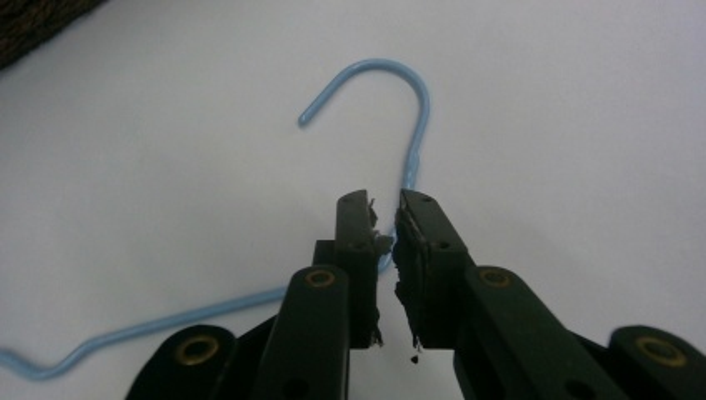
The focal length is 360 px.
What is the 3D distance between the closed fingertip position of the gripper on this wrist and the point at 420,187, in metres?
0.054

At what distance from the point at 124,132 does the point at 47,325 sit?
9.2cm

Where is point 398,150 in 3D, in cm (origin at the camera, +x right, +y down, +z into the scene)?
(2.1, -2.2, 16.6)

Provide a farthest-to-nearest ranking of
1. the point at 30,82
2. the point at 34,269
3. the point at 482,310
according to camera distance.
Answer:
the point at 30,82
the point at 34,269
the point at 482,310

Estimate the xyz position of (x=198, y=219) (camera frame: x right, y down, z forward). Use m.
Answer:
(-0.069, 0.009, 0.162)

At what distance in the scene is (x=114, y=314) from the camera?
15.3 centimetres

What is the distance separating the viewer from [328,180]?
164 millimetres

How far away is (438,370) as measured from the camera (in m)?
0.140

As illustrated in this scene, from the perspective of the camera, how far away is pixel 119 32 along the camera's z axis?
19.3cm

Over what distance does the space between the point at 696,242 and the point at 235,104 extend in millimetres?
210

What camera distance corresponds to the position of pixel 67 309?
155mm

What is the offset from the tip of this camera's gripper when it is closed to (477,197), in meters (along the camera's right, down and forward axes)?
(0.045, -0.007, 0.045)

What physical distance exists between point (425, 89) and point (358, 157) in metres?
0.047

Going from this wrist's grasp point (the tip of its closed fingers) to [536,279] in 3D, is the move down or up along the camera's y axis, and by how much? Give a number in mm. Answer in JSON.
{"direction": "down", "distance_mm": 26}

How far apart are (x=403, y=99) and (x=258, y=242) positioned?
0.095 metres

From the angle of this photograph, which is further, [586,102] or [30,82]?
[30,82]

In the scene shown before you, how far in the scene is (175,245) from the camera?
0.524 ft

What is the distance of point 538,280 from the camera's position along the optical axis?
0.146 metres

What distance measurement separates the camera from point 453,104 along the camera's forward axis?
171mm

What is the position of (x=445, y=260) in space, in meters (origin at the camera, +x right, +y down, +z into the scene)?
(0.018, 0.012, 0.071)

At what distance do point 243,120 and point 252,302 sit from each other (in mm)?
85

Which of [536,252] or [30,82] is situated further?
[30,82]

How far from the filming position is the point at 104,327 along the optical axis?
15.2 centimetres

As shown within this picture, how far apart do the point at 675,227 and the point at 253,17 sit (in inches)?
8.65

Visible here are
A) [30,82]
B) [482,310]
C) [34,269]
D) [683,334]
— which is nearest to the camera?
[482,310]

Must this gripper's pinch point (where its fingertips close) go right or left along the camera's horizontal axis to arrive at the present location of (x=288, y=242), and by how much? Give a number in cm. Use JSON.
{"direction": "left", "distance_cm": 3.6}
